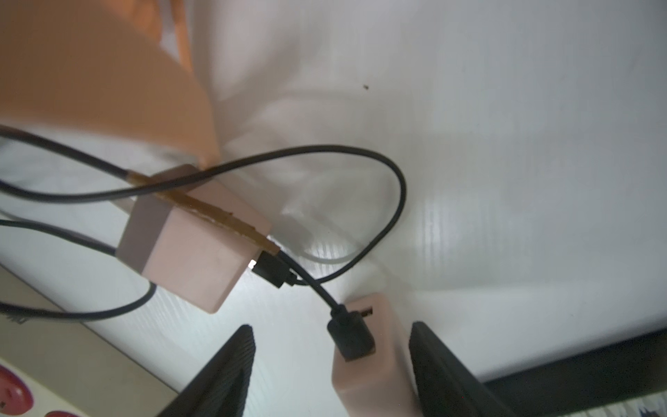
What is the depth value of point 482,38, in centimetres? 8.0 centimetres or so.
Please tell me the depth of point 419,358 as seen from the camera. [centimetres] Roughly 8.4 centimetres from the viewpoint.
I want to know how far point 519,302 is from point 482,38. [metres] I get 0.109 metres.
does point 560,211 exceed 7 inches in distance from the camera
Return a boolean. False
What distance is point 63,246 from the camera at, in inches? It's roughly 5.0 inches from the lens.
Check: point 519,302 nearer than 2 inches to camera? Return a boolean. False
